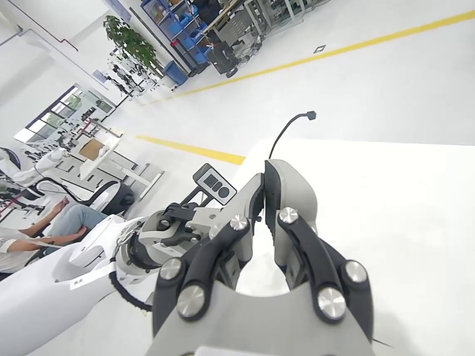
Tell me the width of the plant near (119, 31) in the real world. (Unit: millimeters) 505mm
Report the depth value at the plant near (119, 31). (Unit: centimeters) 400.0cm
